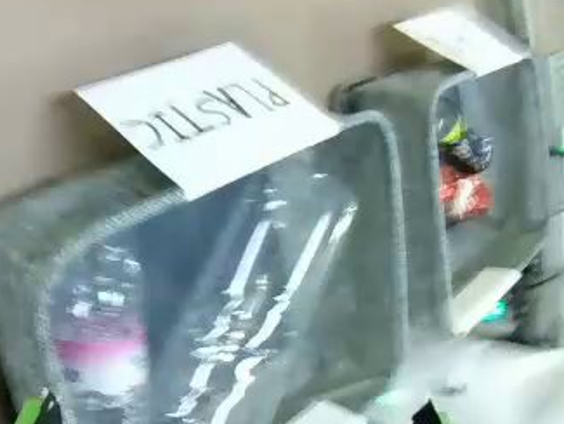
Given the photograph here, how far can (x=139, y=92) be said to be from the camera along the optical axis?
0.344 metres

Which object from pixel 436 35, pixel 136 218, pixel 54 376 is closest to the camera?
pixel 54 376

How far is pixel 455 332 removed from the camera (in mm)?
550

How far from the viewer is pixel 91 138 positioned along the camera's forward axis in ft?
1.210

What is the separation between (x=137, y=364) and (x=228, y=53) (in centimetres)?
20.9

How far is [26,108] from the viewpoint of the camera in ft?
1.097

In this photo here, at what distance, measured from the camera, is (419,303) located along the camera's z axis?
539 mm

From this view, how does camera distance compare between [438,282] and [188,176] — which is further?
[438,282]

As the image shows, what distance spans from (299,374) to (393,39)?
34.3 cm

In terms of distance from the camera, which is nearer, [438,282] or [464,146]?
[438,282]

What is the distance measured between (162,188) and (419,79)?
0.315m

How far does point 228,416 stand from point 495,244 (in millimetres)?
429

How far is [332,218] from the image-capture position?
1.596ft

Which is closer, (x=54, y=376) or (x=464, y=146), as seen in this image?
(x=54, y=376)

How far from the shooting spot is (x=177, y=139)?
1.060ft

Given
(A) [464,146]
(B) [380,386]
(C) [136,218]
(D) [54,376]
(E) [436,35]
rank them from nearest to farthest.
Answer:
1. (D) [54,376]
2. (C) [136,218]
3. (B) [380,386]
4. (E) [436,35]
5. (A) [464,146]

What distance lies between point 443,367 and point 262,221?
411 millimetres

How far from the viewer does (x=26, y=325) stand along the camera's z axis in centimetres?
25.5

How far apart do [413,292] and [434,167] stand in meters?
0.113

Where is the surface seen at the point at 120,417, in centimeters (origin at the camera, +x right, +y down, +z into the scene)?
(-10.0, 12.9, 37.1)

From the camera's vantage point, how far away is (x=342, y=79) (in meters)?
0.558

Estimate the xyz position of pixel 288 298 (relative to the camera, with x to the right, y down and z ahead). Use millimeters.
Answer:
(6, 68, 501)

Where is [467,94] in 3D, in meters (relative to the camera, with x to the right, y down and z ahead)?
(0.222, -0.140, 0.723)
